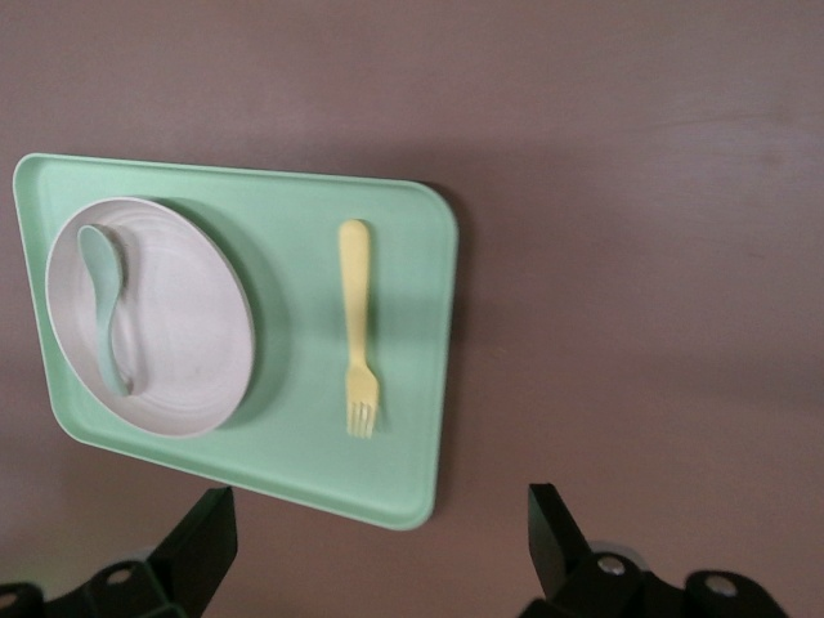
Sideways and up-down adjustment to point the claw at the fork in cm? Left: 2.9 cm, then up: 2.9 cm
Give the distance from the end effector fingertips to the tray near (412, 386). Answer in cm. 19.6 cm
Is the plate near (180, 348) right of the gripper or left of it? Left
